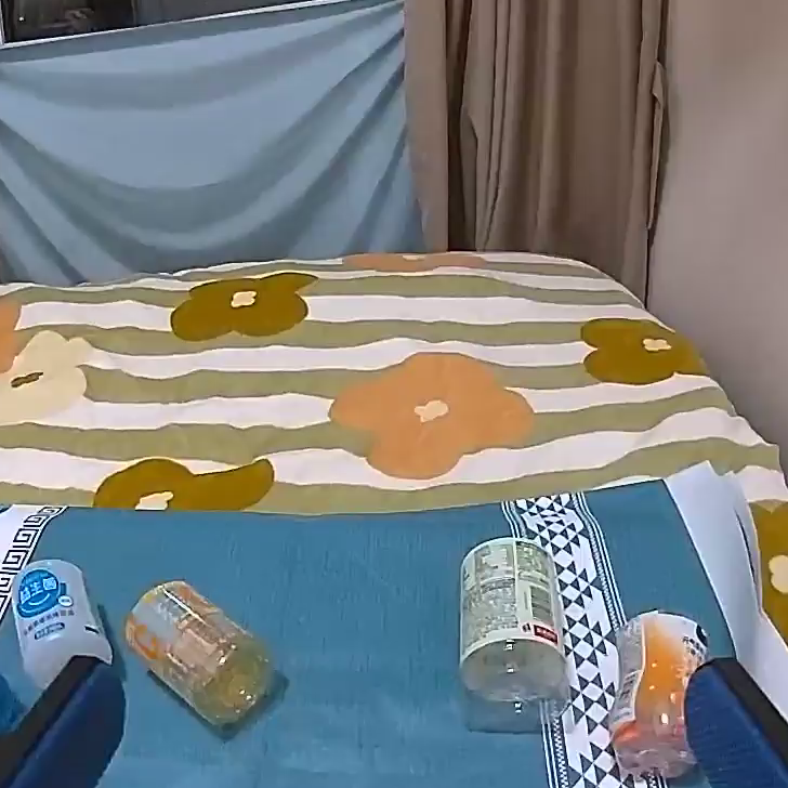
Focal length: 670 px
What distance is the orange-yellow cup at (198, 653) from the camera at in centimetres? 35.6 centimetres
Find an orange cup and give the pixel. (656, 694)
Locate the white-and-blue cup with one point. (57, 620)
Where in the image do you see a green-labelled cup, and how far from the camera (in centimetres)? (509, 629), 36.0 centimetres
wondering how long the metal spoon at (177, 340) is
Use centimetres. Metal spoon not found
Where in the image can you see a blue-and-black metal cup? Not in this picture
